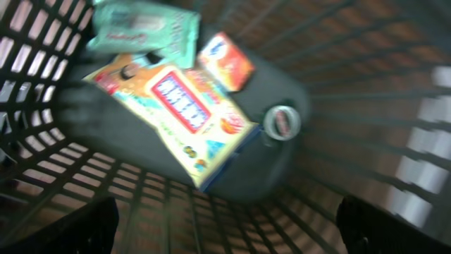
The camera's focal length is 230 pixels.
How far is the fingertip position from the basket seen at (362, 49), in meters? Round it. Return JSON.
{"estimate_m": 0.22}

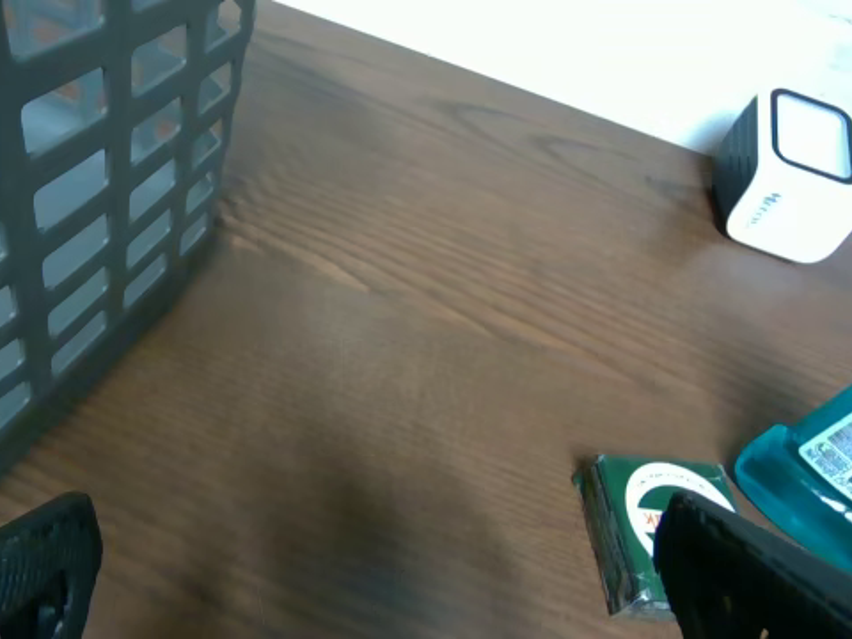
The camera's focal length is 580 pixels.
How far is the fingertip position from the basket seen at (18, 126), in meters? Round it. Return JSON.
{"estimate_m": 0.11}

